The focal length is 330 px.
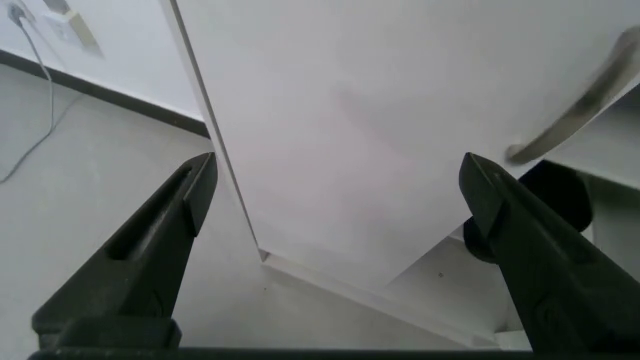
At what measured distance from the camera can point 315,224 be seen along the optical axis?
49.3 cm

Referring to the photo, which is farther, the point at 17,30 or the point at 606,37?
the point at 17,30

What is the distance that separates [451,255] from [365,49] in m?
0.662

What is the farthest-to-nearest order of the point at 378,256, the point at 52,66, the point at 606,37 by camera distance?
the point at 52,66
the point at 378,256
the point at 606,37

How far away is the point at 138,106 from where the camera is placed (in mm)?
1028

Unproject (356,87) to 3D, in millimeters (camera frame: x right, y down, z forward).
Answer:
(29, -66, 237)

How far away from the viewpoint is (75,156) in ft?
3.285

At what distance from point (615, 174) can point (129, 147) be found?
112.0cm

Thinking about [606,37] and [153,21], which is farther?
[153,21]

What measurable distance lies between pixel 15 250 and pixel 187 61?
0.973m

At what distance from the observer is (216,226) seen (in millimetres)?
919

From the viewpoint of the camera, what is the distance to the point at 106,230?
90.2 centimetres

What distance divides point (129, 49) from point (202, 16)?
0.746 metres

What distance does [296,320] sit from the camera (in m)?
0.823

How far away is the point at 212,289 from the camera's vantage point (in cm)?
85.0

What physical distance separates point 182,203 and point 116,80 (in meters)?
1.068

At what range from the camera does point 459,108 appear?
222 millimetres

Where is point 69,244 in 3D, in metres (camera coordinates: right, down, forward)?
(-0.670, 0.181, 0.885)

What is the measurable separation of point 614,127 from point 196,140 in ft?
3.211

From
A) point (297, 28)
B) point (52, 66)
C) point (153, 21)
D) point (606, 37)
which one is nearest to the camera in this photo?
point (606, 37)

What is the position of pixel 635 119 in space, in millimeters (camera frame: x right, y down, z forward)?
(312, -57, 317)

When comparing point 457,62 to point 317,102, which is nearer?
point 457,62

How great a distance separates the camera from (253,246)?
896mm
